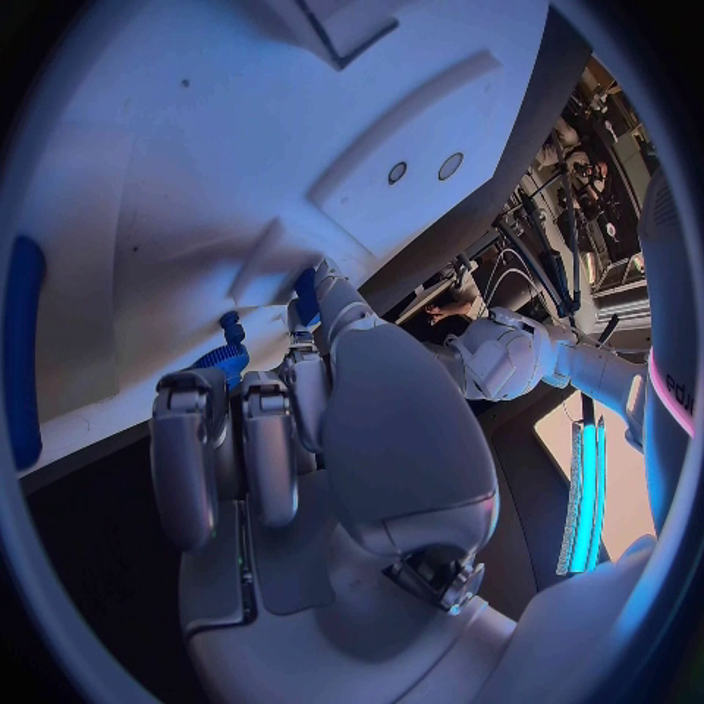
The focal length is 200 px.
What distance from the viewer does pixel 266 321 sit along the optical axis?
16.8 cm

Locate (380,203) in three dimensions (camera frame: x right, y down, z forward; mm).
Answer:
(21, -72, 105)

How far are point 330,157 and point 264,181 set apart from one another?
0.096 feet

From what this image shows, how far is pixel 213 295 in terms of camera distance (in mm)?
95

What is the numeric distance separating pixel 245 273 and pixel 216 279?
0.016 m

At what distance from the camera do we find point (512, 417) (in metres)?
2.106

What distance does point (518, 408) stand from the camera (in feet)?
7.061

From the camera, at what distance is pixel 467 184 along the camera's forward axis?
140 millimetres

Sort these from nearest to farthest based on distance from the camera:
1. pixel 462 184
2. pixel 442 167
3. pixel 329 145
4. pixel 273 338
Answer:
pixel 329 145 → pixel 442 167 → pixel 462 184 → pixel 273 338

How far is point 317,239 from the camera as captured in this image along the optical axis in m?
0.110

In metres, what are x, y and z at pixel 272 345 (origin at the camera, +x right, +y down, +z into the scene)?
(-0.091, -0.006, 0.232)

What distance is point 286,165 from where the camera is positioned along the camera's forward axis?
0.062 metres

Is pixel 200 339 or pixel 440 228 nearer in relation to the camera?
pixel 200 339

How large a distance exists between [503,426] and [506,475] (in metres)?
0.795

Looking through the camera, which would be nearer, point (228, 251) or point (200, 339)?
point (228, 251)

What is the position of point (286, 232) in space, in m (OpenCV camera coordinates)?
(-0.029, -0.046, 0.086)

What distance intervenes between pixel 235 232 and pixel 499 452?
8.928ft

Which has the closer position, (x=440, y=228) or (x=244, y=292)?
(x=244, y=292)

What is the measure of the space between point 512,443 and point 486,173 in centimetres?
264.5

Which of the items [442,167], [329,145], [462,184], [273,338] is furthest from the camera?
[273,338]

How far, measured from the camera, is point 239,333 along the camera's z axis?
4.76 inches

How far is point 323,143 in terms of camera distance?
61 millimetres

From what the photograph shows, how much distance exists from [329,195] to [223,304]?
0.267 feet
